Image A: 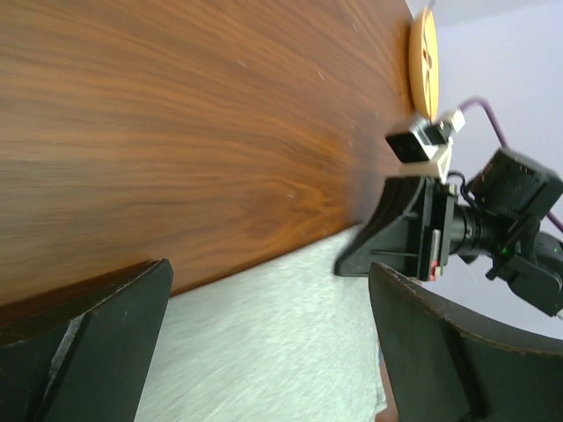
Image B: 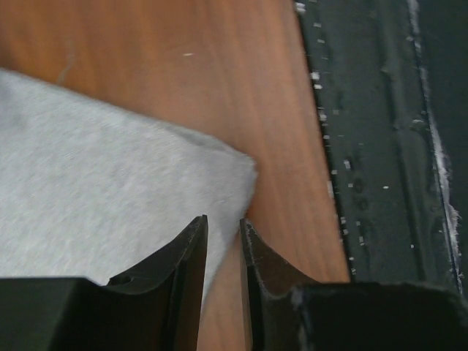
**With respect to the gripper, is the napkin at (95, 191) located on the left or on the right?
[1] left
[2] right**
1

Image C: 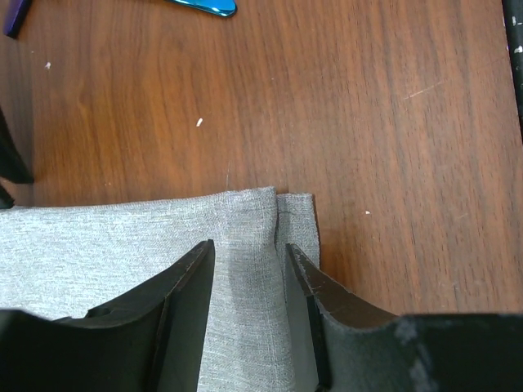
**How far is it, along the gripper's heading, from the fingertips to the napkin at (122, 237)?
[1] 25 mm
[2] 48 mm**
1

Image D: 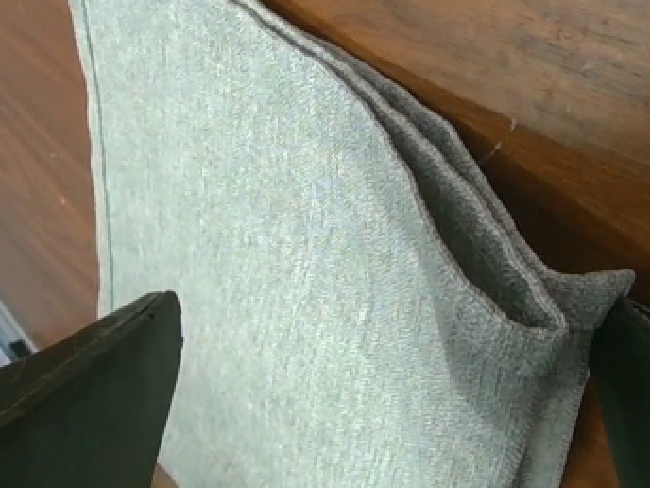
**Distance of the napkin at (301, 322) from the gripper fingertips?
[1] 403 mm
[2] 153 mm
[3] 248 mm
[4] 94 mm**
4

